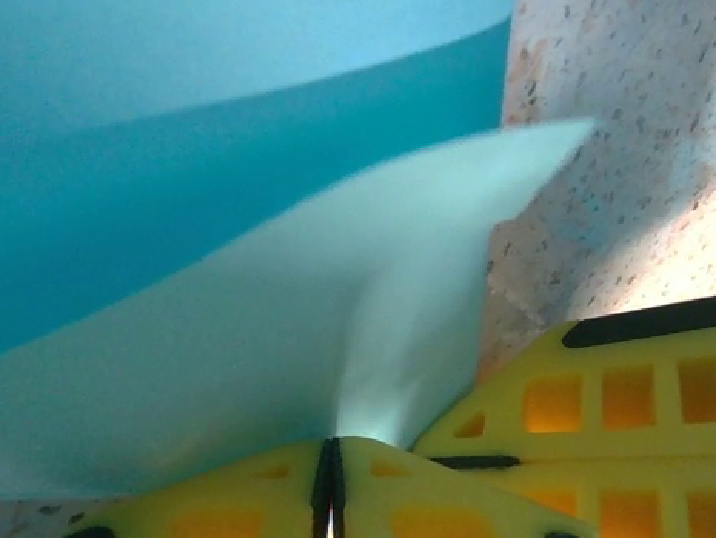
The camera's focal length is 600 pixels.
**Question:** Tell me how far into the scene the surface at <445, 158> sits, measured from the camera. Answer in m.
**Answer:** about 0.08 metres

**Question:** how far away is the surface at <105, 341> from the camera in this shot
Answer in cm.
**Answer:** about 6 centimetres

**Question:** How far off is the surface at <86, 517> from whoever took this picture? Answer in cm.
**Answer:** about 7 centimetres

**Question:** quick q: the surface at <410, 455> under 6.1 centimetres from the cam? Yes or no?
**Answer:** no

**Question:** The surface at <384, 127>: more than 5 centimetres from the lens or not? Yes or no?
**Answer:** yes

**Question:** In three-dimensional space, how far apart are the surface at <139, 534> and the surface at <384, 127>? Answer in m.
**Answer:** about 0.05 metres

